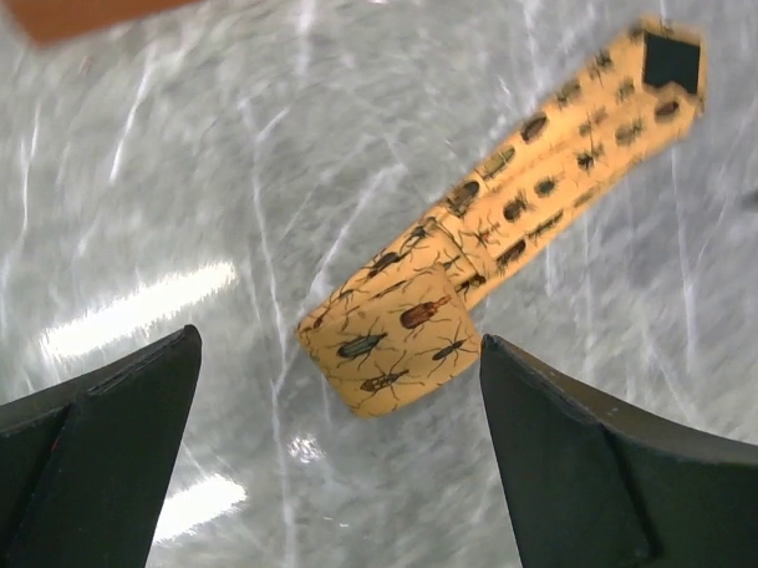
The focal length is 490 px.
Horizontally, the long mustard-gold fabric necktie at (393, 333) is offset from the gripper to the right.
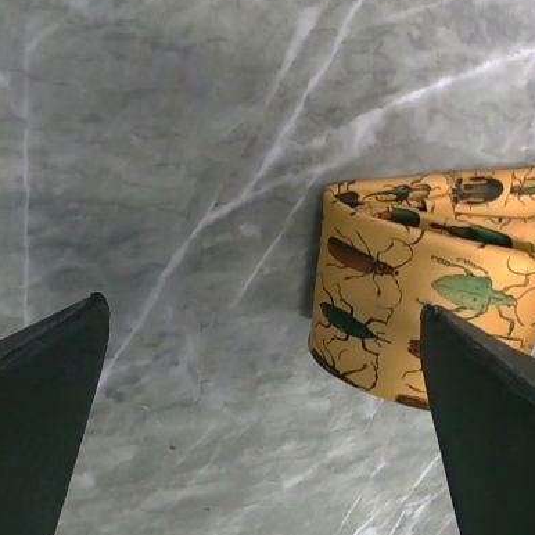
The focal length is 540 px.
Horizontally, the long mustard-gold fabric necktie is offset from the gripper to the right.
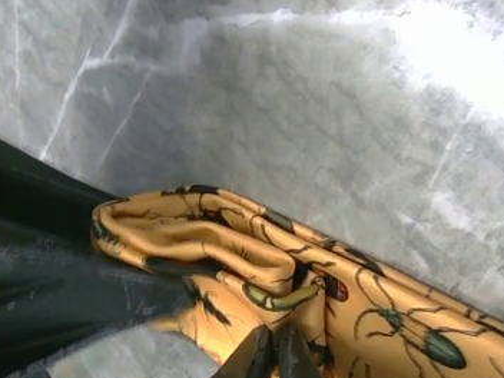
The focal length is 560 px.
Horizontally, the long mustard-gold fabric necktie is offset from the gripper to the right.
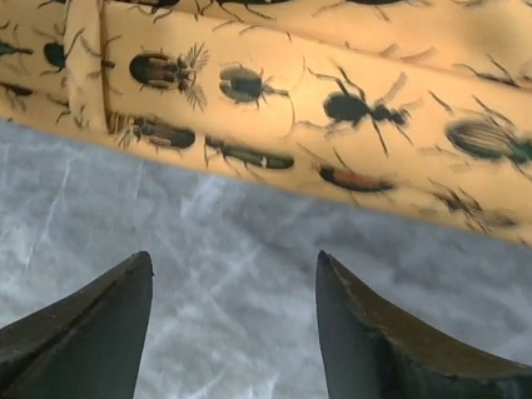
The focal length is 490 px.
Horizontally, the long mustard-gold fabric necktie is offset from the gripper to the right.
